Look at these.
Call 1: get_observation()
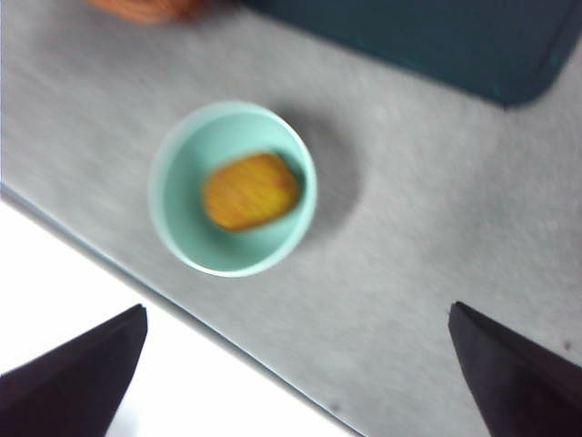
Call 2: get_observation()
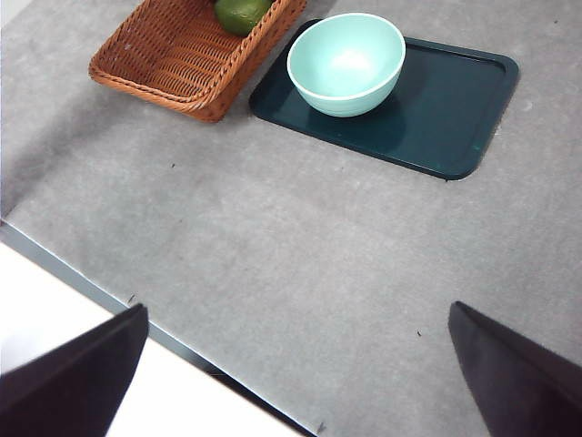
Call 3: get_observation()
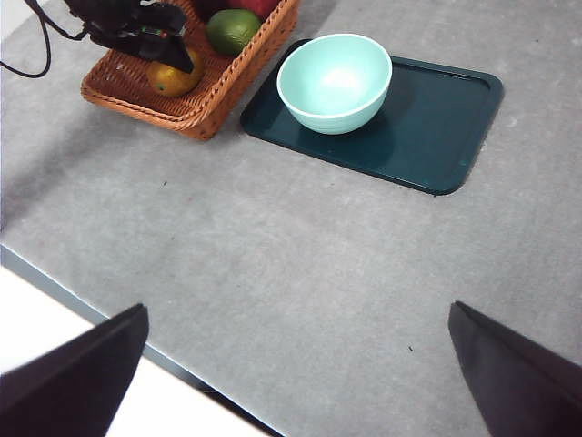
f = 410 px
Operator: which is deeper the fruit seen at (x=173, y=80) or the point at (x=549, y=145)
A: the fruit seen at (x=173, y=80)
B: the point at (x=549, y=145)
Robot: A
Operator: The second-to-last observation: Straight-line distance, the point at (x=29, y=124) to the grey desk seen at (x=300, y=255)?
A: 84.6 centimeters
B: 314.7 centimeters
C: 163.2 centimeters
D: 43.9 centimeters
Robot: D
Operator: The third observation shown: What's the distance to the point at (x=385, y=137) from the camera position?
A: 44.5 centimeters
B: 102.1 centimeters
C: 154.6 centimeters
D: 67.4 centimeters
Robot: A
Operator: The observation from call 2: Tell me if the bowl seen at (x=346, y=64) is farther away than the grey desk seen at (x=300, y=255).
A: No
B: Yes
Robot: B
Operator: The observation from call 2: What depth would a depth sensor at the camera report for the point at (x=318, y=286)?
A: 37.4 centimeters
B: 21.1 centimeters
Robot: A
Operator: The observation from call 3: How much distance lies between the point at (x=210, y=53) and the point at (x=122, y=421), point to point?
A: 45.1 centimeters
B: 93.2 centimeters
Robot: A
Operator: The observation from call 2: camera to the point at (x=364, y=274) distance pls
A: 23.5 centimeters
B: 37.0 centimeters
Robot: B
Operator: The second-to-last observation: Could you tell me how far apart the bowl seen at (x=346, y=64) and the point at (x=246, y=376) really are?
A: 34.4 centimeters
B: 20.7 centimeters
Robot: A
